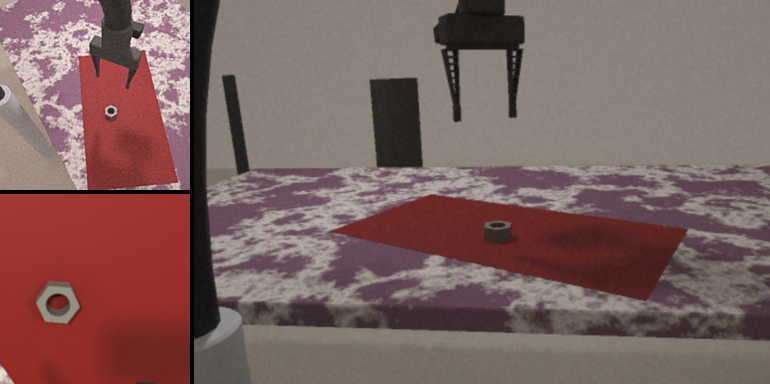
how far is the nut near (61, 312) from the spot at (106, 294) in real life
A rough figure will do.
5 cm or so.
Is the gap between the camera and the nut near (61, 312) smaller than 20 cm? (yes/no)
no
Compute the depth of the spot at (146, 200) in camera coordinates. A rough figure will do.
I'd estimate 29 cm.
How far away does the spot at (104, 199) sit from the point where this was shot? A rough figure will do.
Around 28 cm.
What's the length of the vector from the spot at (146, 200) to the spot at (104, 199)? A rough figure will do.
Around 4 cm, point to point.
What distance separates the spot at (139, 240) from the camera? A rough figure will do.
30 cm from the camera.
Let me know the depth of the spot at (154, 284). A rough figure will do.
Around 31 cm.
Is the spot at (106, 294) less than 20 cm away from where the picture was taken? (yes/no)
no
